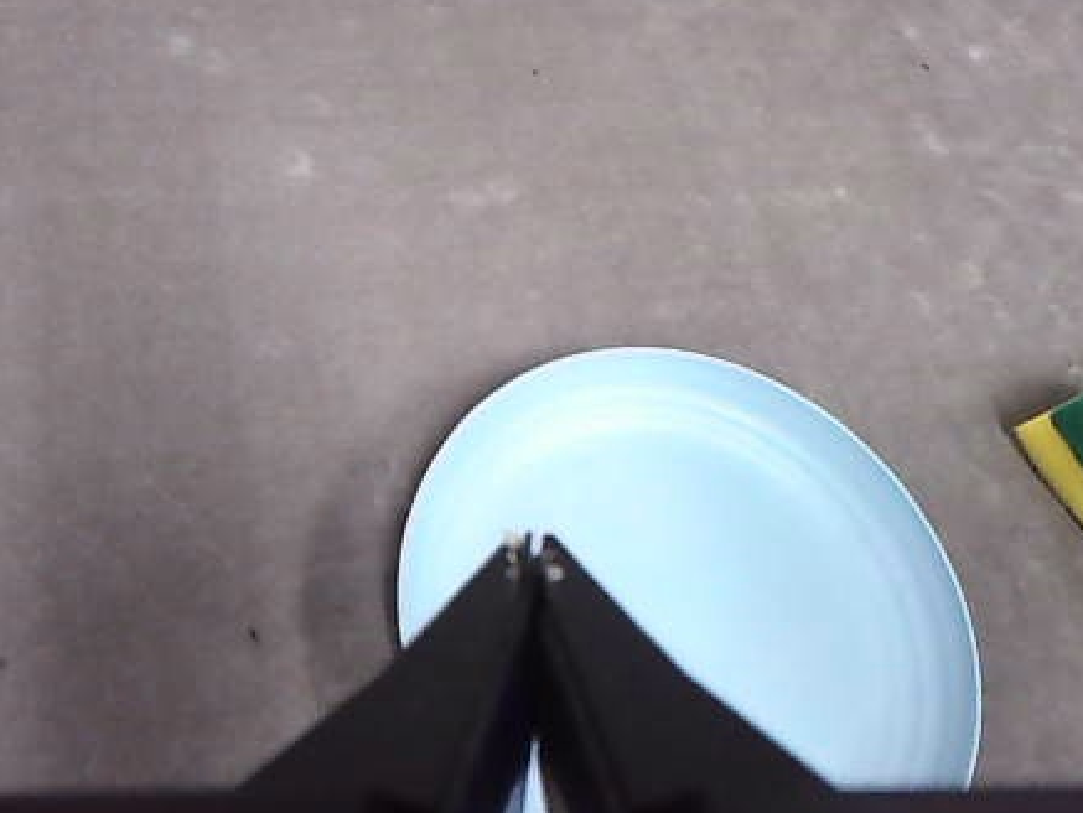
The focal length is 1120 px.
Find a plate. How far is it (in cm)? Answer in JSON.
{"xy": [757, 541], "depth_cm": 42.2}
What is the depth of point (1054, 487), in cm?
47.6
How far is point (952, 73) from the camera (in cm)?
62.8
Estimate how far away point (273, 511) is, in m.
0.387
